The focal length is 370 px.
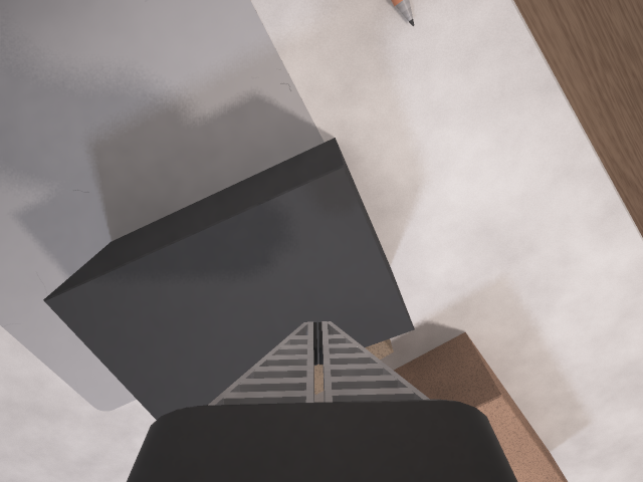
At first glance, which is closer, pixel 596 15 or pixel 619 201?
pixel 619 201

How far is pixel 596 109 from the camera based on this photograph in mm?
1105

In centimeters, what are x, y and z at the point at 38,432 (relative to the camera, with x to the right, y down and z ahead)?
(-25.7, 17.4, 33.5)

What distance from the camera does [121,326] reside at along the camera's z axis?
0.198m

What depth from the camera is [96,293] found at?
189 millimetres

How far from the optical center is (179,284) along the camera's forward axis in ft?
0.614

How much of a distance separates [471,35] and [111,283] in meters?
0.235

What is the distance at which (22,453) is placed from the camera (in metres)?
0.347

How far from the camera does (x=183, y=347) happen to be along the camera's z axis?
0.205 m

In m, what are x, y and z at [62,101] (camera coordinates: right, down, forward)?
(-0.152, -0.082, 0.216)

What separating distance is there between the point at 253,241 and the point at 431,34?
152 millimetres

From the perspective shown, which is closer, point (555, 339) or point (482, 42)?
point (482, 42)

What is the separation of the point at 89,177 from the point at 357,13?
190 mm

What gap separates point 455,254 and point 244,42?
0.194 meters

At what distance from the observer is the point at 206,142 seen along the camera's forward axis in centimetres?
22.8

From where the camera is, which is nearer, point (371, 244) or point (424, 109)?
point (371, 244)

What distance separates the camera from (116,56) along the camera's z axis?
20.7 centimetres
